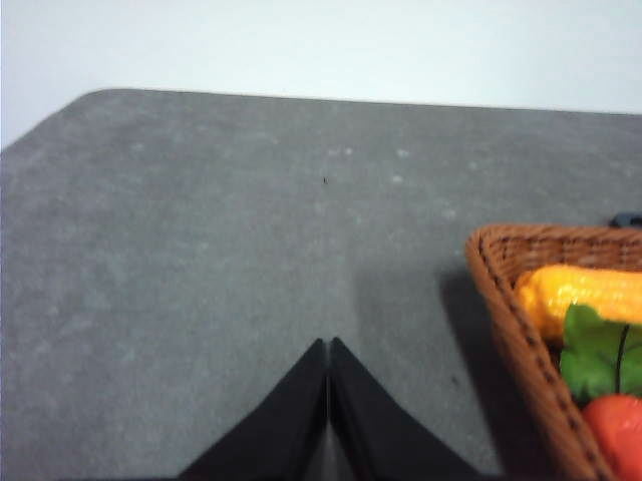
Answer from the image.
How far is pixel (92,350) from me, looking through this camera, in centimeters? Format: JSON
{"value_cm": 27.2}
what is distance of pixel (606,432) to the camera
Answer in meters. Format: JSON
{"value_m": 0.194}
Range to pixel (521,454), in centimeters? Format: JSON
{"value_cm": 23.3}
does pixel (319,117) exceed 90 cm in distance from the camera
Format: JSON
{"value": false}
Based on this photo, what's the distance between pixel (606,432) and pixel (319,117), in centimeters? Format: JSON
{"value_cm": 54.1}
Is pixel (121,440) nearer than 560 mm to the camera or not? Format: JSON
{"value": true}
